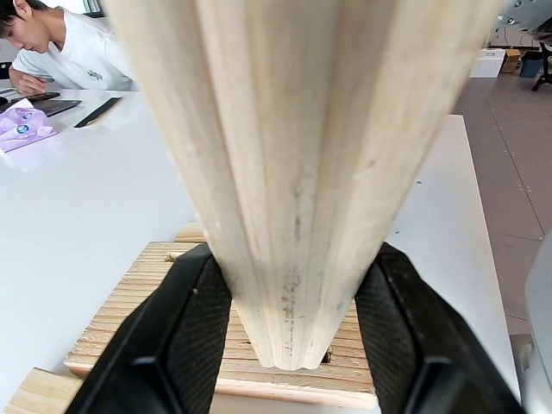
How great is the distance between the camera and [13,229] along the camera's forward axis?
0.37 meters

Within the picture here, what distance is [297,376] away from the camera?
0.15 metres

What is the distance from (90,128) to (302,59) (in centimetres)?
82.7

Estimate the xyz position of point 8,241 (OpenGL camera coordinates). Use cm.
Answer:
(-37.4, -2.3, -35.0)

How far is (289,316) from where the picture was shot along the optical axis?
0.285 ft

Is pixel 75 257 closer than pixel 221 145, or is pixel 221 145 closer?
pixel 221 145

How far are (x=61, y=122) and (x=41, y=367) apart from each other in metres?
0.75

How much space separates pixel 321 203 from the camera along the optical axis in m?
0.05

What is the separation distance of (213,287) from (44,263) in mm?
363

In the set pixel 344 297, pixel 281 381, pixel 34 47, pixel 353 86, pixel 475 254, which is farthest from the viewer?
pixel 34 47

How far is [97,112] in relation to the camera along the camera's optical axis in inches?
29.62

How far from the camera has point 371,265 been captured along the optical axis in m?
0.07

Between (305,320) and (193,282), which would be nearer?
(193,282)

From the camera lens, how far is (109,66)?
0.94 metres

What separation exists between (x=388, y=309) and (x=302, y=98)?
0.05m

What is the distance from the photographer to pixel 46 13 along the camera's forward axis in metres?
0.80

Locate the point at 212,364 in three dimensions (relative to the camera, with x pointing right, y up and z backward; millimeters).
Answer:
(-20, -38, -72)

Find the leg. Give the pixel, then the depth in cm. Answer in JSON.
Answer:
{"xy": [293, 172], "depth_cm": 4.8}
